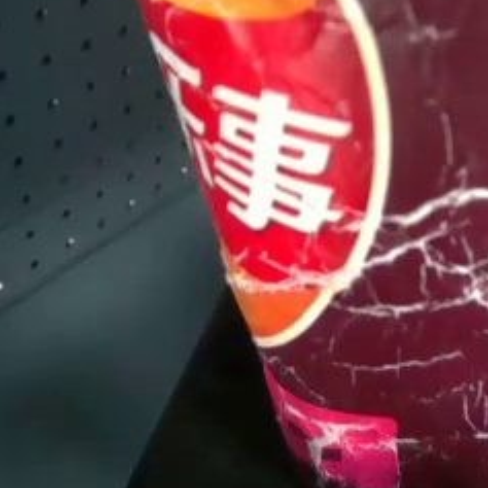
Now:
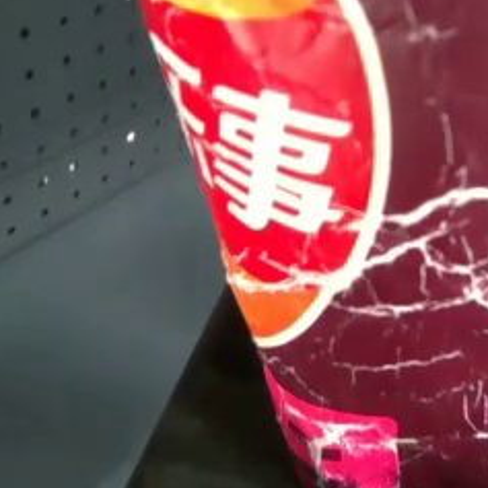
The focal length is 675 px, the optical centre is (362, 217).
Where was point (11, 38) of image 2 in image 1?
[32, 66]
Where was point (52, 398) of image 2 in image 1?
[82, 449]
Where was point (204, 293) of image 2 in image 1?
hidden
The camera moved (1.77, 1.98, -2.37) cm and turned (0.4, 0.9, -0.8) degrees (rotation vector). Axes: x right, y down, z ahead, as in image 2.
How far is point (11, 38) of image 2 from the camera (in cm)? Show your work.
In image 1: (32, 66)
Lens distortion: too large to triangulate
Depth by eye ≈ 34.5 cm
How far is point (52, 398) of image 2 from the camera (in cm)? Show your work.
In image 1: (82, 449)
Lens distortion: small
With the camera's turn undone = (82, 449) rotated by (-0.4, -0.9, 0.8) degrees = (66, 452)
Parallax in y = 452 − 398 = 54 px
Pixels from centre = 452 − 217 = 235 px
Depth = (focal length × move down − pixels from centre × move ahead) / parallax = (675 × 1.98 − 235 × (-2.37)) / 54 = (1336.5 − (-556.95)) / 54 = 1893.45 / 54 = 35.1 cm
